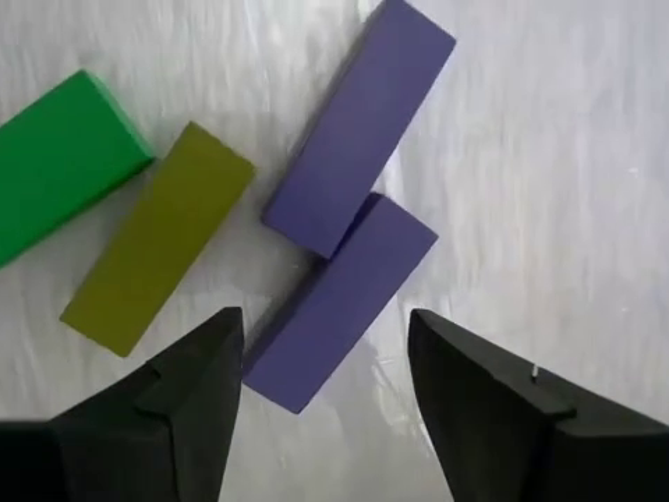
For the long purple block at (322,321) versus the green block at (62,154) in the camera frame, the vertical direction is down.
The green block at (62,154) sits, compared with the long purple block at (322,321), to the left in the photo.
